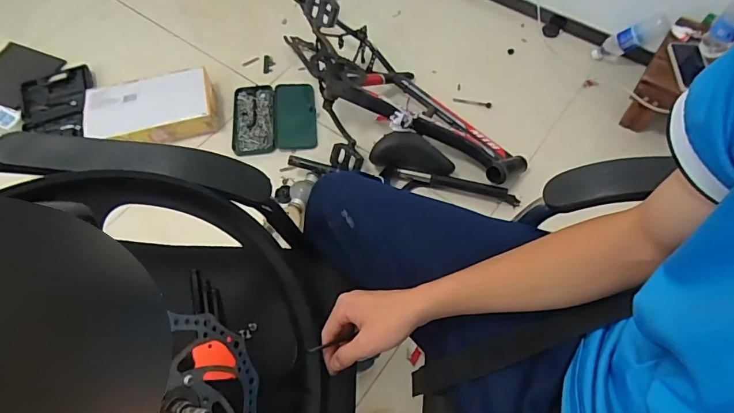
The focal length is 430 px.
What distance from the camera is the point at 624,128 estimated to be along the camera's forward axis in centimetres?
130.1

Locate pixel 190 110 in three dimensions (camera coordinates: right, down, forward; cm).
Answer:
(-53.6, -29.1, 131.2)

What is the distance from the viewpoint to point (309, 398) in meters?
0.518

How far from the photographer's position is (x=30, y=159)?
0.436 m

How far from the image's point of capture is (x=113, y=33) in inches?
59.10

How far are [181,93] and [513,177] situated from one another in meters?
0.991

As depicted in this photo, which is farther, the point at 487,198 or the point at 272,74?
the point at 272,74

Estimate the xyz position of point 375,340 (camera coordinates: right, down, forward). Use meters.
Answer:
(0.009, 0.136, 0.440)

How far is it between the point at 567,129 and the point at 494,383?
1.046 meters

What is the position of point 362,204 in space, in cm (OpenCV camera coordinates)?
(-0.6, -0.3, 55.7)

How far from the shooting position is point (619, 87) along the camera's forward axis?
1.341 meters

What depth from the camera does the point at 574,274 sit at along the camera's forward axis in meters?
0.419

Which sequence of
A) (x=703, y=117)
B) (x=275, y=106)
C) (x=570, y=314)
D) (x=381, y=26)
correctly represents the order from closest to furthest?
(x=703, y=117) → (x=570, y=314) → (x=275, y=106) → (x=381, y=26)

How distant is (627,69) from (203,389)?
4.965 feet

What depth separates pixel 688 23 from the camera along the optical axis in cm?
126.8

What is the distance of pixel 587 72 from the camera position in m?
1.381

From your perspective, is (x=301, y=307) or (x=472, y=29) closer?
(x=301, y=307)

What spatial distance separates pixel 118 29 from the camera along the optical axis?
1.493 m

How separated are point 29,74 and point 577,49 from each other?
1742mm

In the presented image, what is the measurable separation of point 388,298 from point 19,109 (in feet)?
4.609

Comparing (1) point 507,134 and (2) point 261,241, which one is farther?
(1) point 507,134

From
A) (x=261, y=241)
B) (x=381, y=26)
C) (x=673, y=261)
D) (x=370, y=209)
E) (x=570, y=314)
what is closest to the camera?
(x=673, y=261)

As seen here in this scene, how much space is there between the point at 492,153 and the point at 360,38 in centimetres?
53.2
